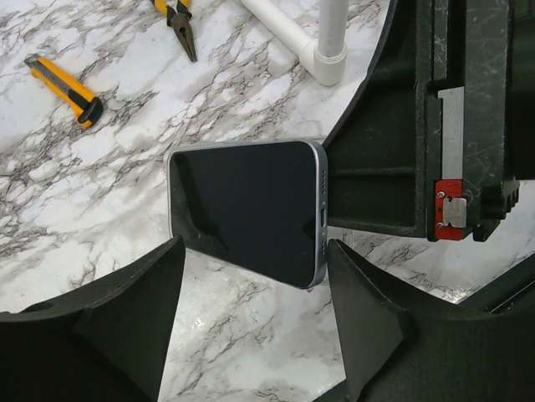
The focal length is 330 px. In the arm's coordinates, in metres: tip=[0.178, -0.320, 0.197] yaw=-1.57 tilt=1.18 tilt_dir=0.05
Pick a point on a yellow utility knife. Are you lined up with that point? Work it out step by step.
Yellow utility knife: at (88, 108)
Going straight down, the gripper lands at: (262, 254)
Error right in the image ≈ -0.232 m
Error up in the image ≈ 0.201 m
Image right, in the arm's axes = (cos(yaw), sin(yaw)) = (cos(-1.57), sin(-1.57)) = (0.001, -1.000)
Image up, in the arm's axes = (-sin(yaw), cos(yaw)) = (1.000, 0.001)
Move = error right * image right + error up * image up = -0.232 * (0.001, -1.000) + 0.201 * (1.000, 0.001) = (0.201, 0.232) m
Target = tip + move = (0.178, -0.320) + (0.201, 0.232) = (0.379, -0.088) m
Distance to move = sqrt(0.201^2 + 0.232^2) = 0.307 m
Lined up (within 0.02 m)? 0.307 >= 0.02, so no
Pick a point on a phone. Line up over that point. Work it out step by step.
Phone: at (247, 203)
Going straight down, the gripper lands at: (262, 254)
Error right in the image ≈ -0.008 m
Error up in the image ≈ 0.028 m
Image right, in the arm's axes = (cos(yaw), sin(yaw)) = (cos(-1.57), sin(-1.57)) = (0.001, -1.000)
Image up, in the arm's axes = (-sin(yaw), cos(yaw)) = (1.000, 0.001)
Move = error right * image right + error up * image up = -0.008 * (0.001, -1.000) + 0.028 * (1.000, 0.001) = (0.028, 0.008) m
Target = tip + move = (0.178, -0.320) + (0.028, 0.008) = (0.206, -0.312) m
Distance to move = sqrt(0.028^2 + 0.008^2) = 0.029 m
Lined up already (within 0.02 m)? 0.029 >= 0.02, so no
